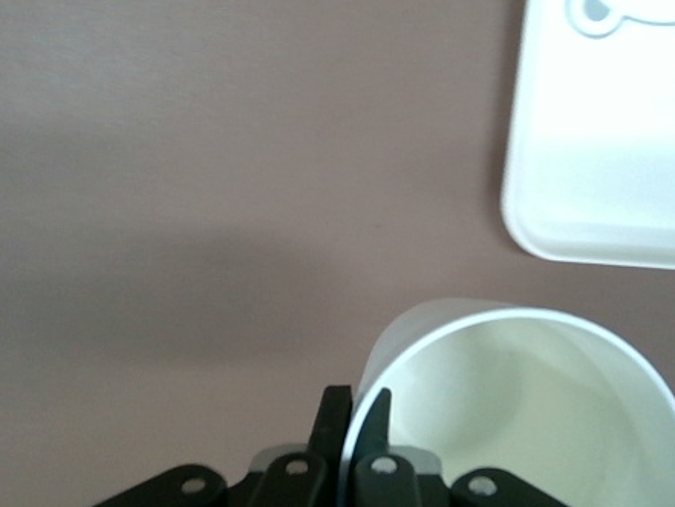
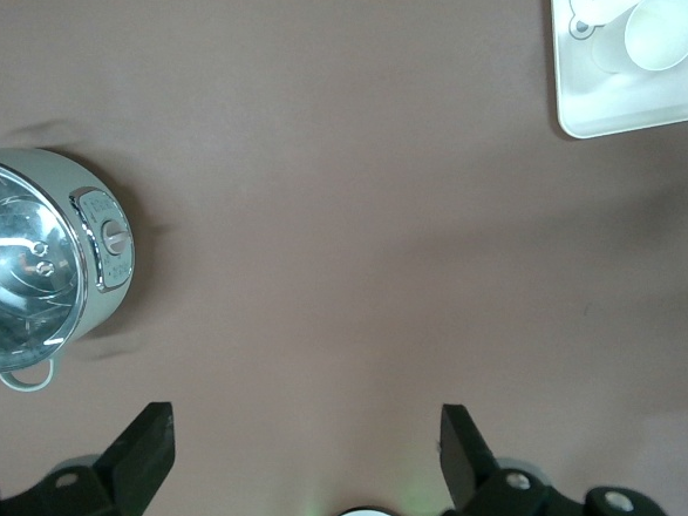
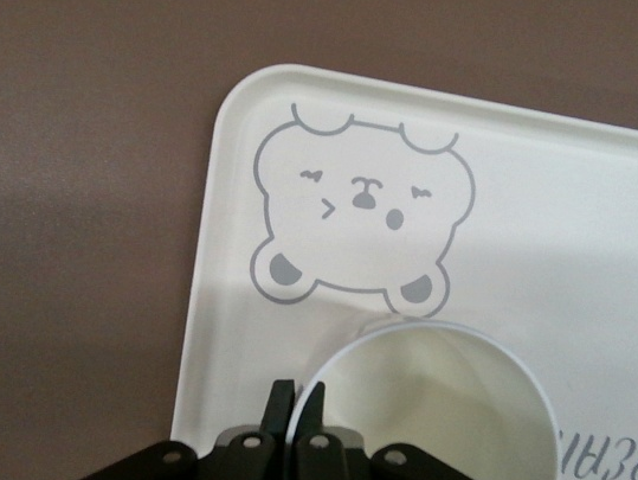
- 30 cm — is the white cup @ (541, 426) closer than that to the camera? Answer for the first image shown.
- yes
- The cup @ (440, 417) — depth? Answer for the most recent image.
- I'd estimate 19.0 cm.
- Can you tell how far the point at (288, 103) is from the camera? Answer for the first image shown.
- Depth: 30.4 cm.
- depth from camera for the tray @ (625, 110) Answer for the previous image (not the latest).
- The depth is 57.1 cm.
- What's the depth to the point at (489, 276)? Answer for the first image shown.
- Depth: 32.2 cm.
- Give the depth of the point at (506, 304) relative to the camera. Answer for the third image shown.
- Maybe 22.0 cm.
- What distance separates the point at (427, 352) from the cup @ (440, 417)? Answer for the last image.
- I'd say 2.7 cm.
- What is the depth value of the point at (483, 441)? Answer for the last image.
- About 16.6 cm.
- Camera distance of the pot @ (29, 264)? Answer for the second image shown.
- The pot @ (29, 264) sits about 52.7 cm away.
